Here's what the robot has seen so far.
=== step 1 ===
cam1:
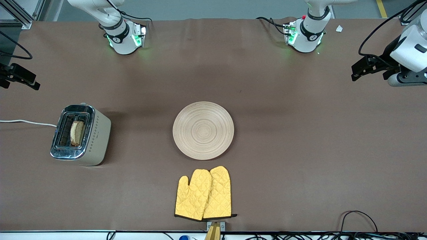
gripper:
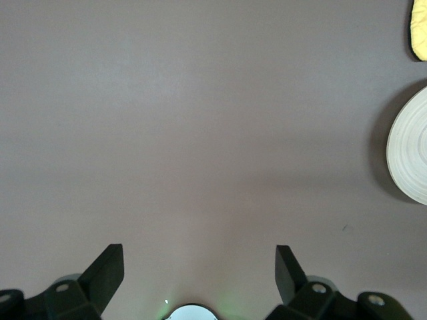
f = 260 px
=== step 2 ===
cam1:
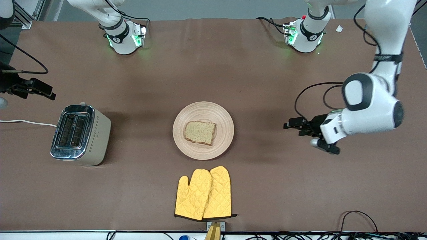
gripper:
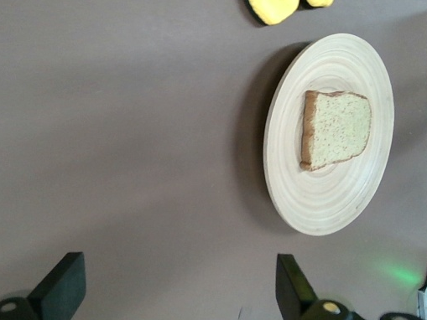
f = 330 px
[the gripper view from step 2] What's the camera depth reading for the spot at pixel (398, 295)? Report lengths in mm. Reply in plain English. The spot at pixel (398, 295) lies at roughly 812 mm from the camera.
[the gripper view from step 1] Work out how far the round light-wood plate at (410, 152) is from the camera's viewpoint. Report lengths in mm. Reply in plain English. The camera is separated from the round light-wood plate at (410, 152) by 586 mm.
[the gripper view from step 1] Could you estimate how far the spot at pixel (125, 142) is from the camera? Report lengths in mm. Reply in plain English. The depth at the spot at pixel (125, 142) is 622 mm.
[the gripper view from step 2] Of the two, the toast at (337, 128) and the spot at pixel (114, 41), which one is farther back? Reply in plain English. Comparing the toast at (337, 128) with the spot at pixel (114, 41), the object at greater depth is the toast at (337, 128).
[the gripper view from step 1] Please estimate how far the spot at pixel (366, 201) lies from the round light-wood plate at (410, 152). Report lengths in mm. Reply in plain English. In the real scene, the spot at pixel (366, 201) and the round light-wood plate at (410, 152) are separated by 148 mm, point to point.
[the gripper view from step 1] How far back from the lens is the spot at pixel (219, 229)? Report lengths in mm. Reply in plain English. Relative to the camera, the spot at pixel (219, 229) sits at a depth of 664 mm.
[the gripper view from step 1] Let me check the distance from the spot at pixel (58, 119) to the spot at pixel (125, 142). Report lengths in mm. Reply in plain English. The distance of the spot at pixel (58, 119) from the spot at pixel (125, 142) is about 169 mm.
